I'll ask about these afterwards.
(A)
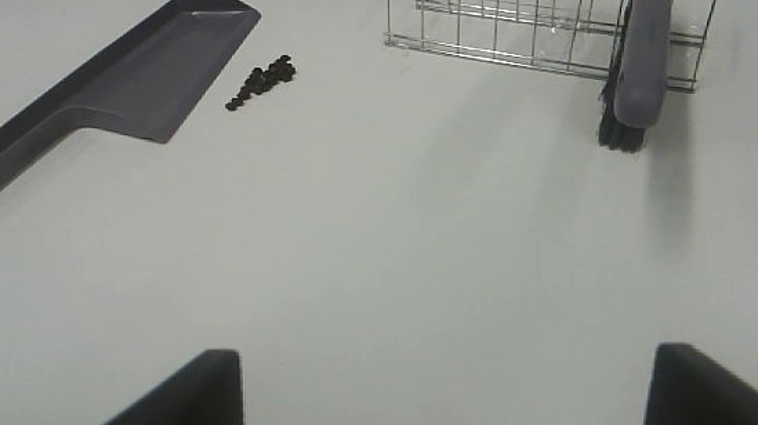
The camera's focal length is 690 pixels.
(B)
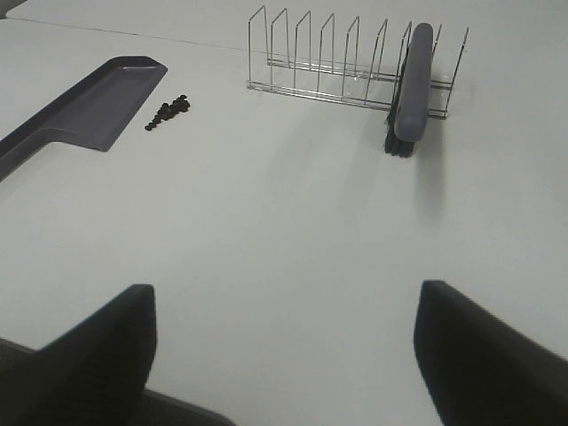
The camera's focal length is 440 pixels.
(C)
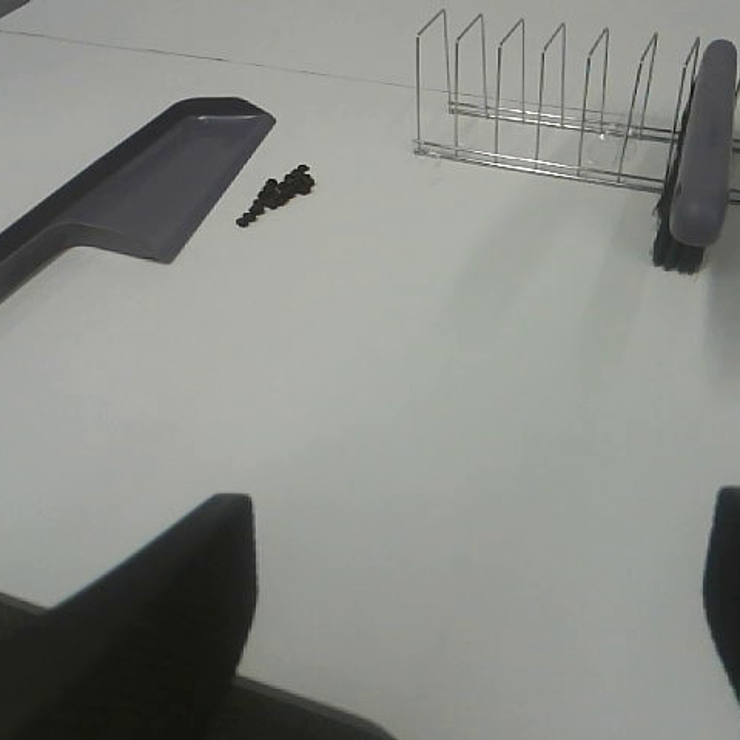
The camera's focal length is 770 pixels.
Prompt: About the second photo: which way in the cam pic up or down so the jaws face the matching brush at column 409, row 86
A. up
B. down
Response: A.

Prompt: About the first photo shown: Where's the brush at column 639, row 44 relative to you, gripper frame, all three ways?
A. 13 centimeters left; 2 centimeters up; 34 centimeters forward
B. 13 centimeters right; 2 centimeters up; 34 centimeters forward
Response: B.

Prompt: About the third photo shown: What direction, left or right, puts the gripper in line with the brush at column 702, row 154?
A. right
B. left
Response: A.

